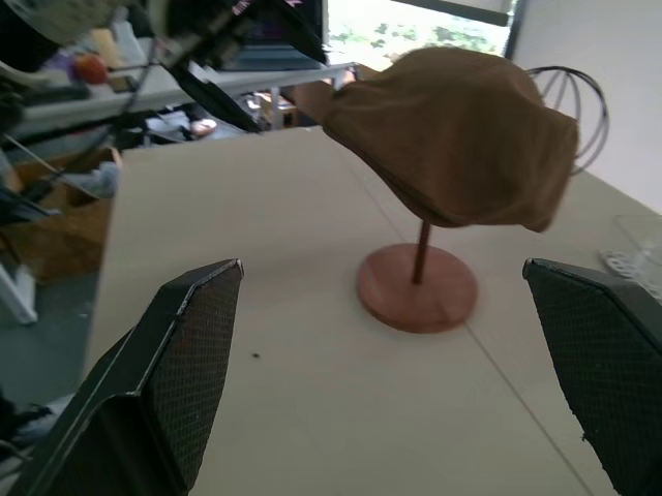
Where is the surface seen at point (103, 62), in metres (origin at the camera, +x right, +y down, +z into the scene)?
(-0.564, -0.471, 1.026)

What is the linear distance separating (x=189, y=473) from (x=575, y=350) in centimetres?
7.8

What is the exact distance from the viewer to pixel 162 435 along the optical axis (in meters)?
0.062

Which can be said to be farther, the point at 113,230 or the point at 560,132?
the point at 113,230

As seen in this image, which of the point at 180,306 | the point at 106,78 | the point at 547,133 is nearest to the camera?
the point at 180,306

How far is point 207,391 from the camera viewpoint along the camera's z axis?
0.079m

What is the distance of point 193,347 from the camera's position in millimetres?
73

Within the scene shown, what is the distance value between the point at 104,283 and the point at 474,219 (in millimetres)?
427

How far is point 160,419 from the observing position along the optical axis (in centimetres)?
6.2

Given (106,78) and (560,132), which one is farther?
(106,78)

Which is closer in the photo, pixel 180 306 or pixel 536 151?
pixel 180 306

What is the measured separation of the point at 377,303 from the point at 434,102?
220 mm

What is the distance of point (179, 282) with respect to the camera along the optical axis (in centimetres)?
8.1

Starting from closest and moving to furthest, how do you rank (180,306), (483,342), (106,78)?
(180,306)
(483,342)
(106,78)

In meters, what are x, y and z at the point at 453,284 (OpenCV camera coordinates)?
(0.147, 0.043, 0.469)

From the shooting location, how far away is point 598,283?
0.253 feet

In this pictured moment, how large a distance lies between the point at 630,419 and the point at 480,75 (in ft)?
0.974

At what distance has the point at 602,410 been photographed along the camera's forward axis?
7.4 centimetres

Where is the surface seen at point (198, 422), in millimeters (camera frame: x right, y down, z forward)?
(-23, 32, 74)

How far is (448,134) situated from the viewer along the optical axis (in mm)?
317

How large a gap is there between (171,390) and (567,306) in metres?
0.079

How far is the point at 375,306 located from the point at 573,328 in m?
0.364

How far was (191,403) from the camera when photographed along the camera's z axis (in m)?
0.072
